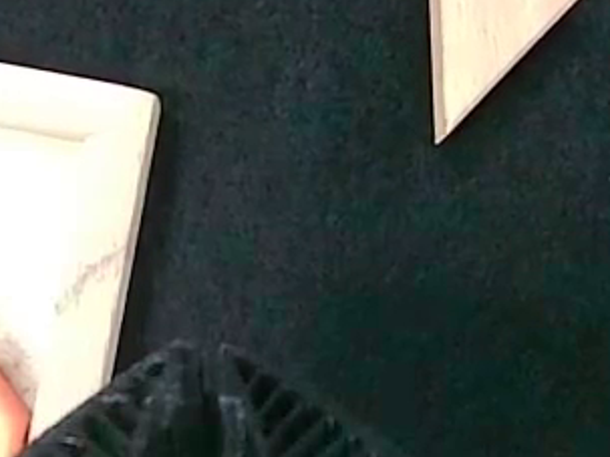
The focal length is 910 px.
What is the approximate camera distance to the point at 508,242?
6.31 inches

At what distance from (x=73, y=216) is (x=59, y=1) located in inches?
1.55

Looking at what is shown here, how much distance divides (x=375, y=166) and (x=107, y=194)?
4.7 cm

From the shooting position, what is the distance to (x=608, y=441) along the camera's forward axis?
0.157 meters

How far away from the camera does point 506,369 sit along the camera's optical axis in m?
0.158

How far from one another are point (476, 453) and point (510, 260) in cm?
3.4

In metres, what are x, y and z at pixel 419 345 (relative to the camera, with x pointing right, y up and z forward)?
(0.020, -0.020, 0.158)

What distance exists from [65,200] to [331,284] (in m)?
0.048

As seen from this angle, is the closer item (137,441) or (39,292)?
(137,441)

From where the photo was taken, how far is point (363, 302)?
15.8 centimetres

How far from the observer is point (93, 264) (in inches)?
5.92

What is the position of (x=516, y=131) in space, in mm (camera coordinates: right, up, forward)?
(38, 17, 162)

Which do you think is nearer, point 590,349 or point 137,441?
point 137,441

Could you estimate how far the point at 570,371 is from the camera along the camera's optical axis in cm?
15.8

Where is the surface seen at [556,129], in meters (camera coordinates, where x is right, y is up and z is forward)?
(0.045, 0.018, 0.163)

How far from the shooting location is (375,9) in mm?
164

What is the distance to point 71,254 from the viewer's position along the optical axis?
5.94 inches

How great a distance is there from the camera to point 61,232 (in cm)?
15.5

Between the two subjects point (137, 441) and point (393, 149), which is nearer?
point (137, 441)

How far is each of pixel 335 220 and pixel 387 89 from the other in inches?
0.99

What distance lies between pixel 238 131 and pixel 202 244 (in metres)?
0.021
